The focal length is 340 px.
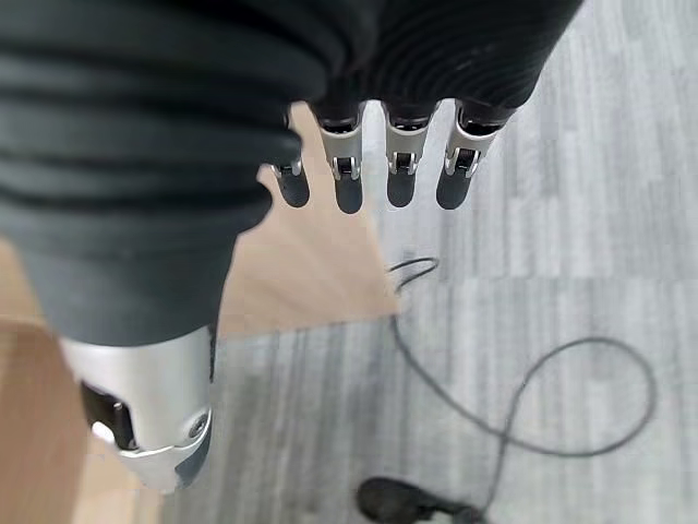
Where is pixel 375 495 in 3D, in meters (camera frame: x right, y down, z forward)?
(0.072, 0.348, 0.560)

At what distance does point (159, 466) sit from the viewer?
8.0 centimetres

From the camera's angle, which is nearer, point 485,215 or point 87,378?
point 87,378

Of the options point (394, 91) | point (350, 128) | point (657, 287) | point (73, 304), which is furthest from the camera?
point (657, 287)

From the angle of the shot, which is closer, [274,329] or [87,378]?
[87,378]

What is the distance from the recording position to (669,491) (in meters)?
0.49

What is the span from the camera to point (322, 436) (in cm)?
60.6

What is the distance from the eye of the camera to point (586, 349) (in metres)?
0.56

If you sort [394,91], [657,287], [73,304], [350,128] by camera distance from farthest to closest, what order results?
[657,287]
[350,128]
[394,91]
[73,304]

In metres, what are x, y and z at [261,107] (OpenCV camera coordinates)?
(-0.011, -0.027, 0.054)

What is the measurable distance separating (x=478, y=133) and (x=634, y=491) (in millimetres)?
656

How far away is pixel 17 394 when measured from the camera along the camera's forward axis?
646 millimetres

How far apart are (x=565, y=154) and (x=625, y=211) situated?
0.15m

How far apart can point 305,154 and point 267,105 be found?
5.52 inches

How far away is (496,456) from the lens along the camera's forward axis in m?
0.55

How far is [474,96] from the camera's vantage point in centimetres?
8.2

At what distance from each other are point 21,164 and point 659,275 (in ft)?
2.59

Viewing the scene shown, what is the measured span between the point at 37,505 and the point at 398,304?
72.1 centimetres

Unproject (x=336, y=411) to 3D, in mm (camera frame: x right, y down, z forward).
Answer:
(9, 233, 612)

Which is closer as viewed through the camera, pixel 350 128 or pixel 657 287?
pixel 350 128

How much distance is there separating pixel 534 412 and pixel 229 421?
0.53 meters

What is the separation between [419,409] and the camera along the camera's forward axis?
58.5 centimetres

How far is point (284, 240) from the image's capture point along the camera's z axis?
302mm
